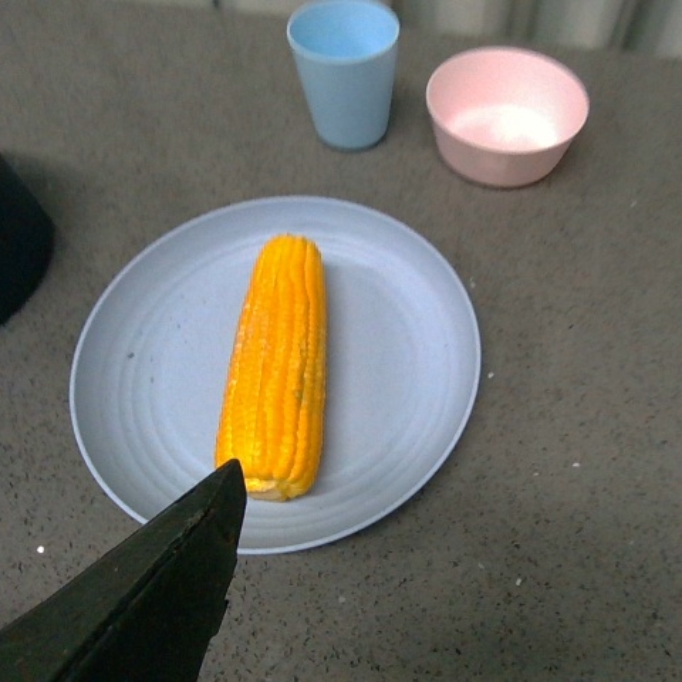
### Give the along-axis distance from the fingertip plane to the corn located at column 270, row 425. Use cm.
approx. 13.7 centimeters

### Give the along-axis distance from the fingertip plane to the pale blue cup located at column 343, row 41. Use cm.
approx. 40.8 centimeters

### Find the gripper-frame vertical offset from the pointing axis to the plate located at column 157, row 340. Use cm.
9.6 centimeters down

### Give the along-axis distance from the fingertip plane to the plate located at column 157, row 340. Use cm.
approx. 21.9 centimeters

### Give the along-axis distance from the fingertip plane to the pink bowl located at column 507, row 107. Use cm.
approx. 42.9 centimeters

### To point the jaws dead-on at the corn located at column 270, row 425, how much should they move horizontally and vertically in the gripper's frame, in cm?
8.0 centimeters to the left, then 9.6 centimeters down

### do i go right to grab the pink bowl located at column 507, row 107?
yes

